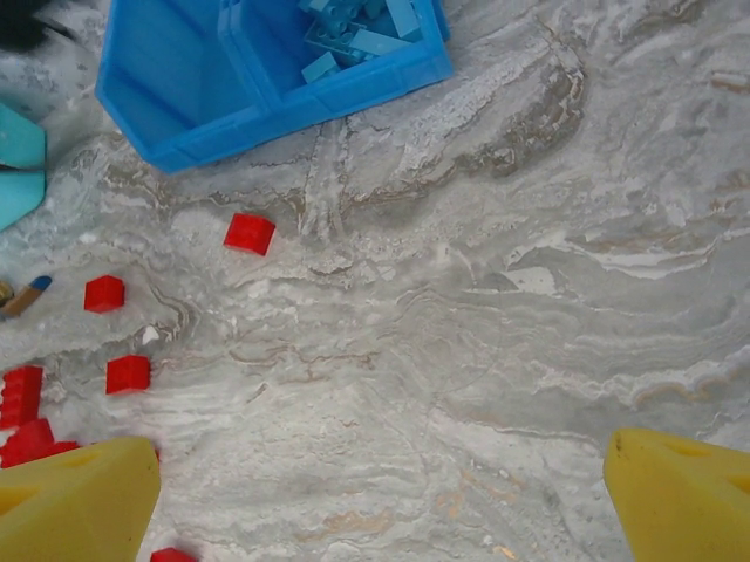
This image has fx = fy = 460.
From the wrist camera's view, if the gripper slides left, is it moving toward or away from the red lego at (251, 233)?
Toward
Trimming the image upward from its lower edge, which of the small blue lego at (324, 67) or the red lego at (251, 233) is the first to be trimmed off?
The red lego
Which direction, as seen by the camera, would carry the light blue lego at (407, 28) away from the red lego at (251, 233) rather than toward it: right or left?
Right
